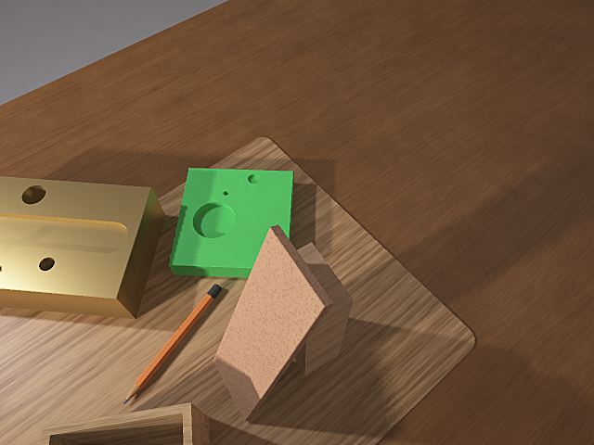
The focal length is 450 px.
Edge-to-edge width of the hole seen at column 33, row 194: 22 mm
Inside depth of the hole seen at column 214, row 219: 7 mm
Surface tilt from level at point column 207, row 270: 88°
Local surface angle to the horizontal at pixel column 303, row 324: 68°
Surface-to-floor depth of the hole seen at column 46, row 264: 12 mm
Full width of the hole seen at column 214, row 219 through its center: 42 mm
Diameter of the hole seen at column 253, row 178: 12 mm
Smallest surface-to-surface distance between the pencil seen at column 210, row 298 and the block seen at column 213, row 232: 10 mm
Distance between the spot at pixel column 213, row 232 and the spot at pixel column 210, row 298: 66 mm
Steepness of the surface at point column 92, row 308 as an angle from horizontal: 90°
